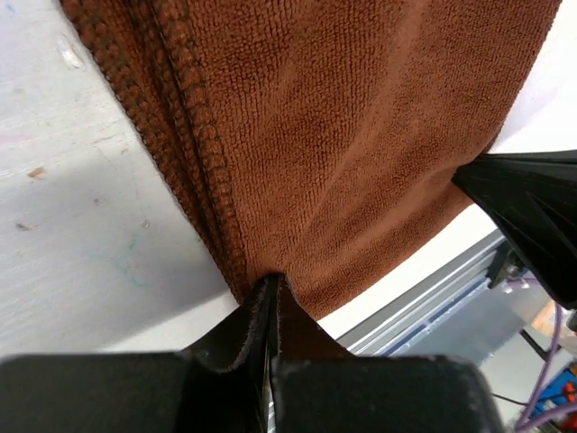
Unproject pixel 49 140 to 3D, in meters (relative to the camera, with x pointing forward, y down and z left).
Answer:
(0.079, -0.018, 0.056)

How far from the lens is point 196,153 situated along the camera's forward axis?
0.095 m

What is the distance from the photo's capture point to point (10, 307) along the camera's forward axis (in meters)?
0.097

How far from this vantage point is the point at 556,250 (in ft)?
0.513

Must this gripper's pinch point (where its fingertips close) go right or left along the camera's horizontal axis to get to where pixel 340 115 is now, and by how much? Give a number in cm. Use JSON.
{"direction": "right", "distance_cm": 2.2}

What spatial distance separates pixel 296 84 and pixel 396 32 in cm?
3.4

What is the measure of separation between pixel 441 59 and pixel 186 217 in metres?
0.106

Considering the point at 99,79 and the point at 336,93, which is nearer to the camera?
the point at 99,79

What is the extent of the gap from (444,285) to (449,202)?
143mm

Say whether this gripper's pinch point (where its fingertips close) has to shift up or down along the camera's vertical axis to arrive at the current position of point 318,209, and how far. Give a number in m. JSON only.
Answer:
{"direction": "up", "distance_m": 0.028}

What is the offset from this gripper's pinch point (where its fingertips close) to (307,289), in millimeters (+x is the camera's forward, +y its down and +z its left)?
(8, 6, -14)

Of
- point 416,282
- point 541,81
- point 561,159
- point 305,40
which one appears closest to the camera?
point 305,40

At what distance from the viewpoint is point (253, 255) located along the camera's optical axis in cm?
12.2

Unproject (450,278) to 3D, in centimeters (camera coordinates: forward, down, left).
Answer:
(30.4, 5.1, -13.5)

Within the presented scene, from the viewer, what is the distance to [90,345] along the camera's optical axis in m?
0.122

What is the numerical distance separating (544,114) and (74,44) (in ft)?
0.846

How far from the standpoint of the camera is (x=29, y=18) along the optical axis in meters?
0.066

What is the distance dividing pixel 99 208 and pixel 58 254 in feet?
0.058

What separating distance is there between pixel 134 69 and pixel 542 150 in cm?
28.4

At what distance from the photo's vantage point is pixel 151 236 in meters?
0.110

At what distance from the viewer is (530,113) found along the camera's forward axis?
0.690 feet

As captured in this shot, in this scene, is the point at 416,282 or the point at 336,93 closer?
the point at 336,93

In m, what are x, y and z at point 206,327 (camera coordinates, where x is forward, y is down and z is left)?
(0.153, 0.047, 0.039)

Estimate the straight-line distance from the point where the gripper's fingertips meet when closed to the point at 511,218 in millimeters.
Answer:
117

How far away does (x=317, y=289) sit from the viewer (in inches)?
6.32

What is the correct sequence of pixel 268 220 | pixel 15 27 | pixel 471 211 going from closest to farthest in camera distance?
pixel 15 27, pixel 268 220, pixel 471 211

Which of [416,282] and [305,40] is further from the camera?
[416,282]
